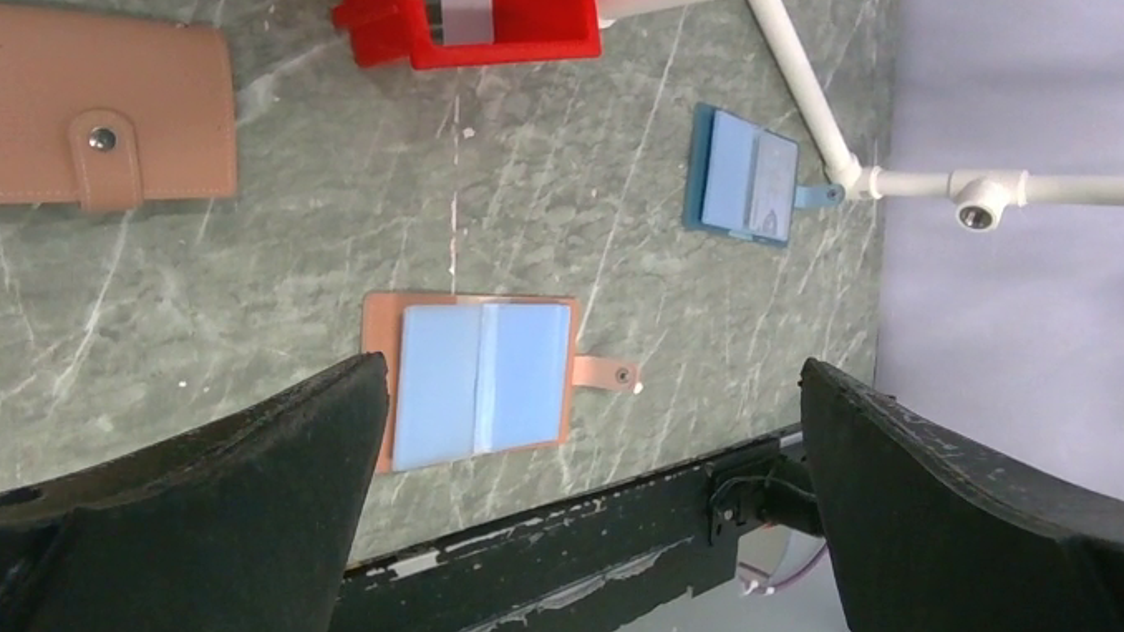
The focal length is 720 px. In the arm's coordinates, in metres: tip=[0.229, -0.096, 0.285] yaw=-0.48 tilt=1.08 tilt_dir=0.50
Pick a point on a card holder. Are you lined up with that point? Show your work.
Card holder: pixel (77, 102)
Going straight down, the gripper lands at: (197, 294)
Error right in the picture ≈ -0.049 m
Error up in the picture ≈ 0.081 m
Picture right, in the arm's axes = (cos(yaw), sin(yaw)) = (cos(-0.48), sin(-0.48)) = (0.887, -0.462)
Picture up, in the arm's axes = (-sin(yaw), cos(yaw)) = (0.462, 0.887)
Move = error right × picture right + error up × picture up = -0.049 × (0.887, -0.462) + 0.081 × (0.462, 0.887) = (-0.006, 0.094) m
Goal = tip + move = (0.229, -0.096) + (-0.006, 0.094) = (0.223, -0.002) m
Length of the move = √((-0.006)² + 0.094²) = 0.094 m
Lined up (within 0.02 m)? 0.094 ≥ 0.02, so no
